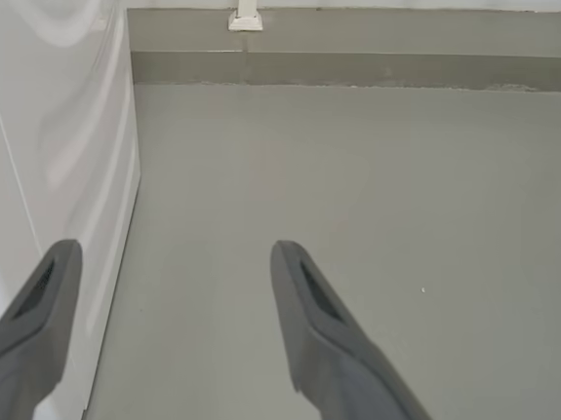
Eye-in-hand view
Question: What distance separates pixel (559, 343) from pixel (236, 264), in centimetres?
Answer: 38.5 centimetres

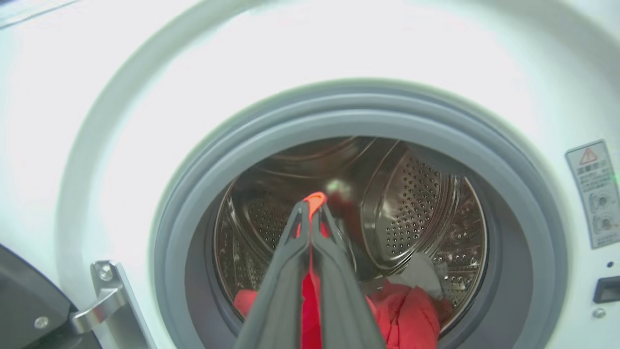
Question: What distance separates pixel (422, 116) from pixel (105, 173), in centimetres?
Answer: 24.2 centimetres

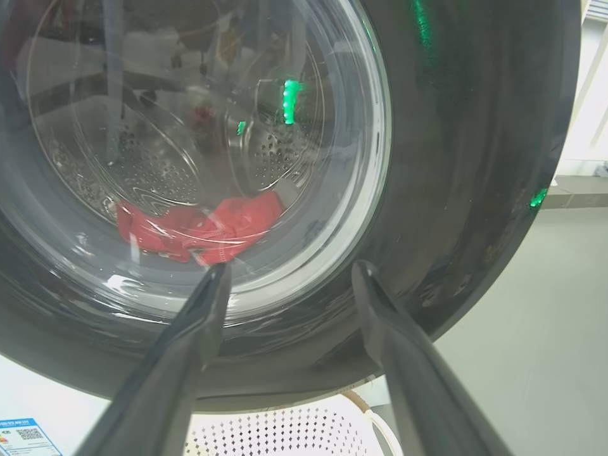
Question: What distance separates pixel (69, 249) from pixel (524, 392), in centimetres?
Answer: 81.3 centimetres

